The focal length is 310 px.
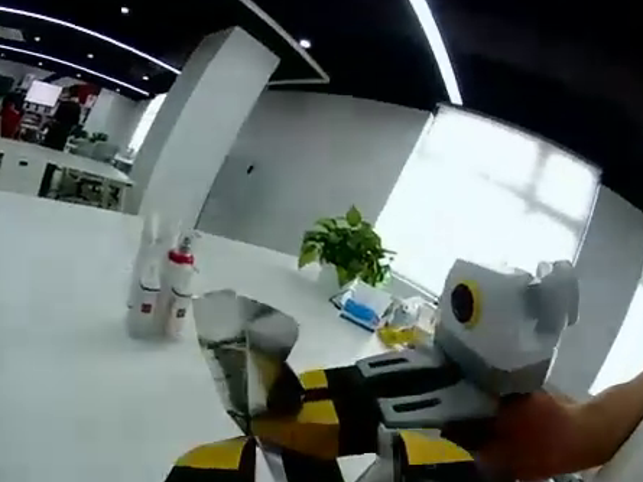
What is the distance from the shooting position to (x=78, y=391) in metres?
0.217

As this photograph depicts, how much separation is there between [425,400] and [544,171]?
9.607ft

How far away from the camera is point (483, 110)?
253.3 centimetres

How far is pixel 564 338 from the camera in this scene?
1776 millimetres

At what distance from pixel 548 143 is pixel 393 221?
69.41 inches

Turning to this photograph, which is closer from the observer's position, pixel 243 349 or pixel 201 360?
pixel 243 349

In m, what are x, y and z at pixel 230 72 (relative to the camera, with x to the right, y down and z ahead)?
(-0.868, -1.703, 2.597)

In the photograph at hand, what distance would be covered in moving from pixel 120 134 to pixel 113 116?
53.9 centimetres

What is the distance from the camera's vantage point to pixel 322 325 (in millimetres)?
835

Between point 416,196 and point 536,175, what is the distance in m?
1.178

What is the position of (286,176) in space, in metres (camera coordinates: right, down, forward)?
(-0.380, -0.724, 3.349)

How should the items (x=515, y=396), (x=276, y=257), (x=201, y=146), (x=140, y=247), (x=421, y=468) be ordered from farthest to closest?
(x=201, y=146) > (x=276, y=257) > (x=140, y=247) > (x=515, y=396) > (x=421, y=468)

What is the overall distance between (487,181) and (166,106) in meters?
3.114

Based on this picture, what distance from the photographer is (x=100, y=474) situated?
0.480 ft

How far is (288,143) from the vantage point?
11.339 ft

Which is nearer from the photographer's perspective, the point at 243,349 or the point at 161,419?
the point at 243,349

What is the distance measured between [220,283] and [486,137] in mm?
2754

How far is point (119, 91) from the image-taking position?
4931mm

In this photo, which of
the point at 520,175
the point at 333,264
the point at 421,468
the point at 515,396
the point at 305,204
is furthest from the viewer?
the point at 305,204

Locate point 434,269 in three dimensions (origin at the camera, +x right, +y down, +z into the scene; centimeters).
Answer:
(96.7, 21.8, 249.4)

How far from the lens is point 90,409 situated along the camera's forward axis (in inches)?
8.14

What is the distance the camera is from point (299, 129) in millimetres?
3439

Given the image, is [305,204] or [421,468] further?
[305,204]
